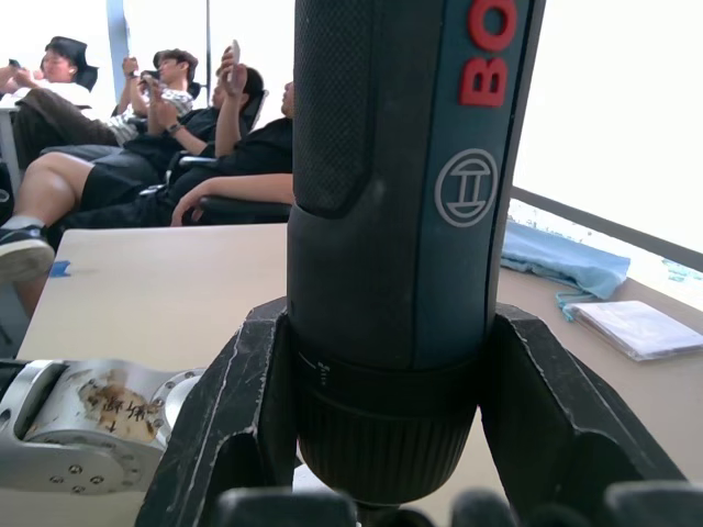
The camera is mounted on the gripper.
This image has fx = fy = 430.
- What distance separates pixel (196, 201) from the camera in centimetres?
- Around 117.6cm.
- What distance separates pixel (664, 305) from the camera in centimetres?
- Around 62.9cm.
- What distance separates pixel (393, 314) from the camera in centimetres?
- Around 6.8cm.
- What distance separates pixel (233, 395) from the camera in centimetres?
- Around 6.2cm.
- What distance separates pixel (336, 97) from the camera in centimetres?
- Around 6.2cm.
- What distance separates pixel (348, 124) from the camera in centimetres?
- Around 6.2cm.
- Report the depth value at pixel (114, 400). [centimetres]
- The depth is 21.4cm.
